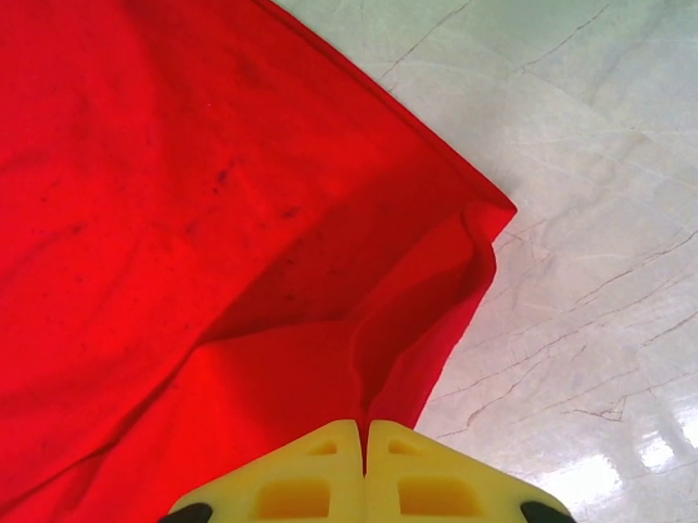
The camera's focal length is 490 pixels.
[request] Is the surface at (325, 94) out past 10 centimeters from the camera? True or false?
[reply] True.
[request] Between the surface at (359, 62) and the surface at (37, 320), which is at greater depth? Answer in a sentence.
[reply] The surface at (37, 320) is farther.
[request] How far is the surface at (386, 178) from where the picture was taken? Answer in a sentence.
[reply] The surface at (386, 178) sits about 20.3 centimeters away.
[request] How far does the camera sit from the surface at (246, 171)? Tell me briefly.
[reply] Roughly 21.8 centimeters.
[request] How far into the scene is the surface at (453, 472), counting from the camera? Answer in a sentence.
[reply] That's 7.0 centimeters.
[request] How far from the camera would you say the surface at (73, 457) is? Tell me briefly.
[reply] Roughly 25.6 centimeters from the viewpoint.
